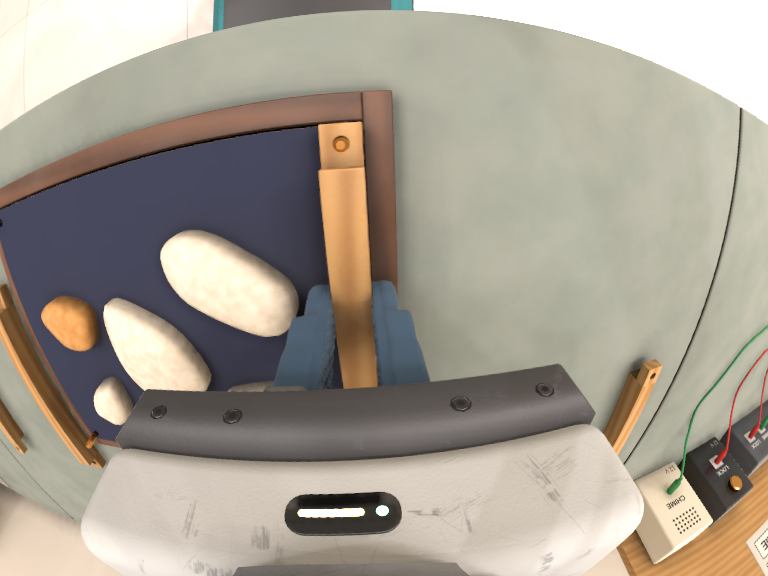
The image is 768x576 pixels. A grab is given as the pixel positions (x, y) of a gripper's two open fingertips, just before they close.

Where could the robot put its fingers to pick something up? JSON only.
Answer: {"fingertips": [[63, 277], [86, 359]]}

